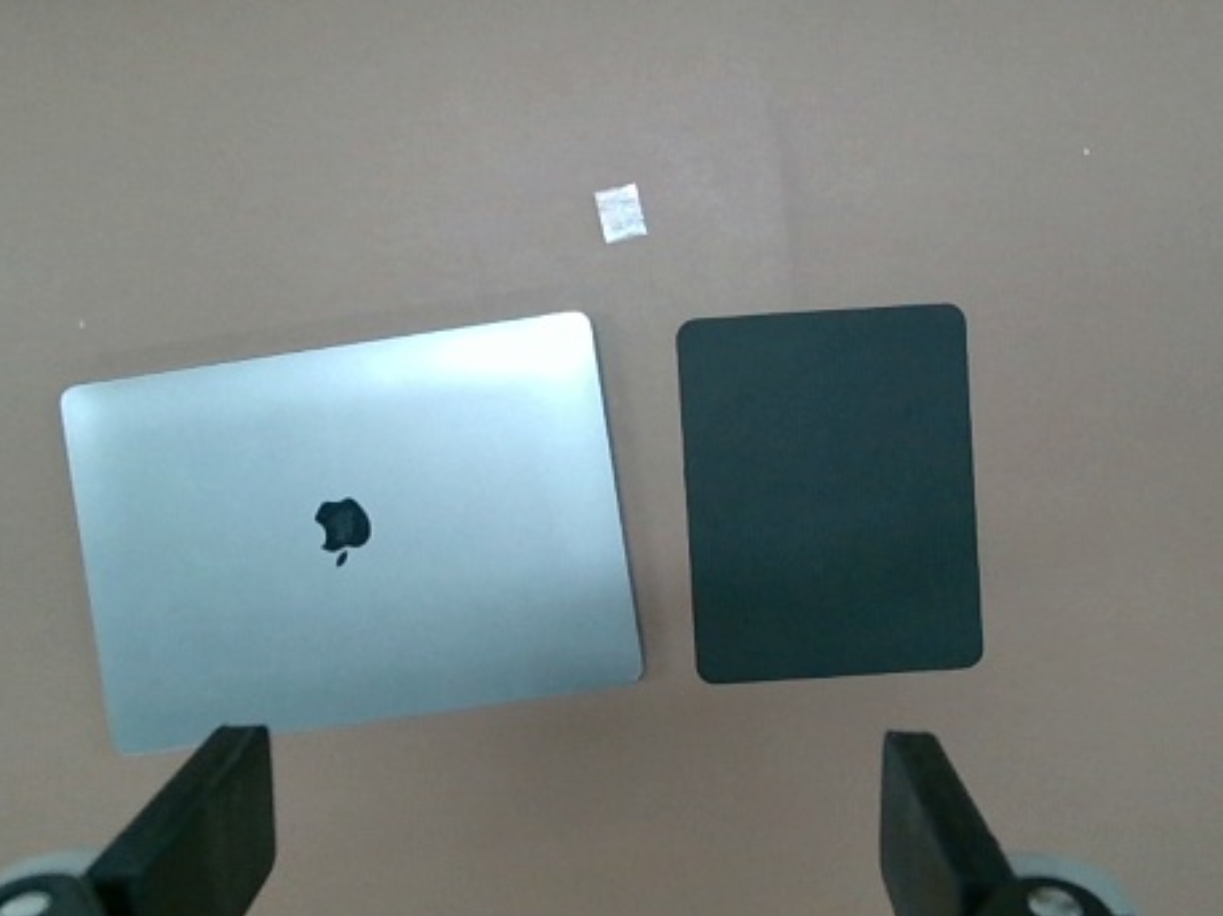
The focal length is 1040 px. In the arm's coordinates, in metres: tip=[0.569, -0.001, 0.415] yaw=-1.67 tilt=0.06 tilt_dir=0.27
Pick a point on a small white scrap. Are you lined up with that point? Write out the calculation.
Small white scrap: at (620, 204)
Where the gripper would land: (644, 451)
Offset right in the picture ≈ -0.011 m
Offset up in the picture ≈ 0.140 m
Picture right, in the arm's axes = (cos(yaw), sin(yaw)) = (cos(-1.67), sin(-1.67)) = (-0.099, -0.995)
Picture up, in the arm's axes = (-sin(yaw), cos(yaw)) = (0.995, -0.099)
Move = offset right * picture right + offset up * picture up = -0.011 * (-0.099, -0.995) + 0.140 * (0.995, -0.099) = (0.140, -0.003) m
Goal = tip + move = (0.569, -0.001) + (0.140, -0.003) = (0.709, -0.004) m
Length of the move = sqrt(0.140^2 + (-0.003)^2) = 0.140 m
Lined up (within 0.02 m)? 0.140 >= 0.02, so no
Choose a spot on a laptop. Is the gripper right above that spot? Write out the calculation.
Laptop: at (359, 532)
Where the gripper would land: (644, 451)
Offset right in the picture ≈ -0.159 m
Offset up in the picture ≈ -0.042 m
Picture right, in the arm's axes = (cos(yaw), sin(yaw)) = (cos(-1.67), sin(-1.67)) = (-0.099, -0.995)
Picture up, in the arm's axes = (-sin(yaw), cos(yaw)) = (0.995, -0.099)
Move = offset right * picture right + offset up * picture up = -0.159 * (-0.099, -0.995) + (-0.042) * (0.995, -0.099) = (-0.026, 0.162) m
Goal = tip + move = (0.569, -0.001) + (-0.026, 0.162) = (0.543, 0.161) m
Length of the move = sqrt((-0.026)^2 + 0.162^2) = 0.164 m
Lined up (within 0.02 m)? 0.164 >= 0.02, so no
